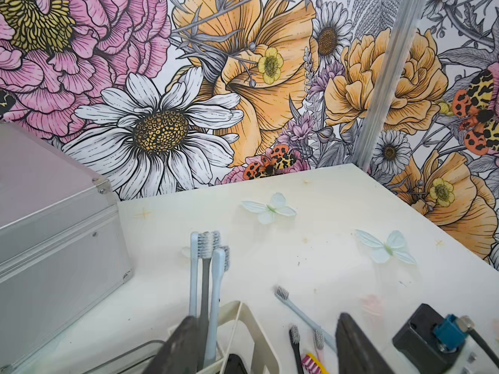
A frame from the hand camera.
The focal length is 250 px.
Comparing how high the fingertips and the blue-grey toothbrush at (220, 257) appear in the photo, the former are lower.
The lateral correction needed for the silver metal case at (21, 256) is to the left.
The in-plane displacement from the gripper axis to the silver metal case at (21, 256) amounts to 23.5 centimeters to the left and 7.6 centimeters down.
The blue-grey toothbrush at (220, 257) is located 10.6 centimeters from the end effector's fingertips.
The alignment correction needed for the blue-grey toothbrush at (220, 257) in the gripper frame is 3.8 centimeters to the left and 4.5 centimeters down.
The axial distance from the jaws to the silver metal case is 12.5 centimeters.
